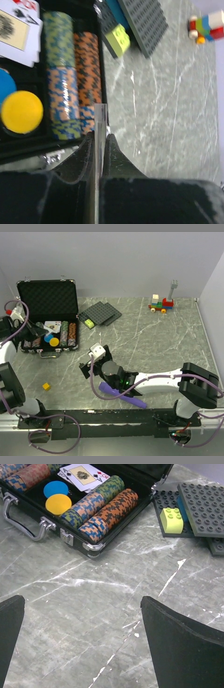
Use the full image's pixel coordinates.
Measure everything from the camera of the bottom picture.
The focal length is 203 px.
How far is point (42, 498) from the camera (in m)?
0.412
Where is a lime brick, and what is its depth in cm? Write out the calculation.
Pixel: (171, 520)
Endpoints: (161, 520), (183, 520)
Size in pixels = 183 - 161 = 22 px
True size ≈ 3.9 cm
Distance from the camera = focal length · true size / size in pixels = 203 · 3.9 / 22 = 36.0 cm
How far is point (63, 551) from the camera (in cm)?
36.1
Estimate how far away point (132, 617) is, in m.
0.307
